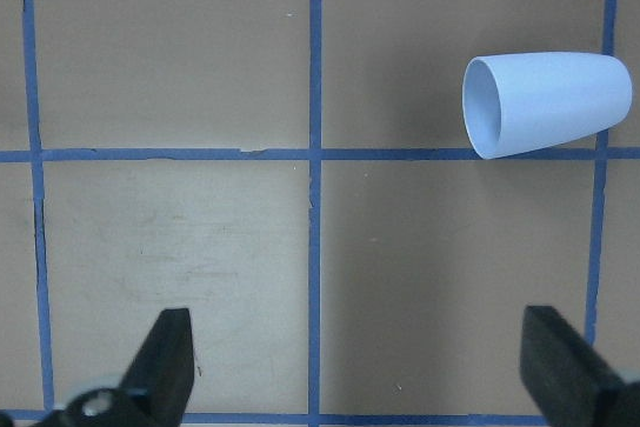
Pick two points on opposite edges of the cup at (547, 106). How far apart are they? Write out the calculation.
Physical size ≈ 6.7 cm
Opposite edges: (542, 53), (552, 145)
Size in pixels = √((552 − 542)² + (145 − 53)²) = 93 px
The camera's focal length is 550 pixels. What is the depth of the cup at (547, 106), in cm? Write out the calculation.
Distance from the camera = focal length × physical size / size in pixels = 550 × 6.7 / 93 = 39.6 cm
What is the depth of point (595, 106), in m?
0.39
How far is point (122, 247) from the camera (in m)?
0.47
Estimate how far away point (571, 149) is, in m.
0.46
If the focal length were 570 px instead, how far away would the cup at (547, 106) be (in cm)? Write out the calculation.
Distance from the camera = focal length × physical size / size in pixels = 570 × 6.7 / 93 = 41.1 cm
